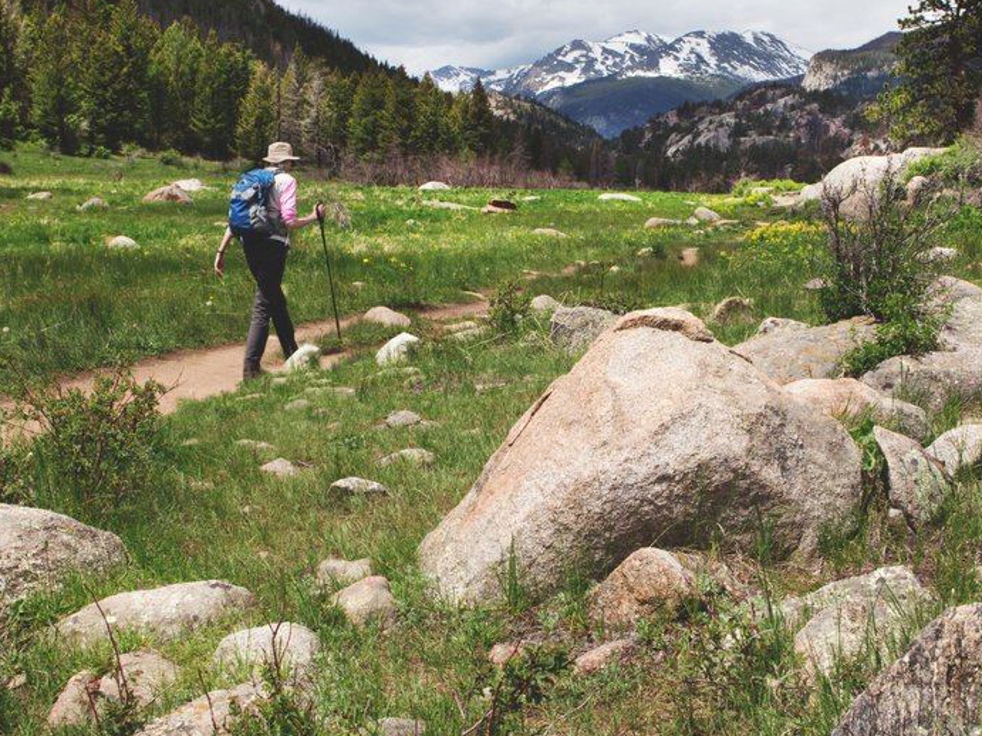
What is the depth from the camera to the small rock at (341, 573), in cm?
478.1
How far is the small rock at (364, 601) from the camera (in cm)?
423.4
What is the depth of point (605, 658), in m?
3.514
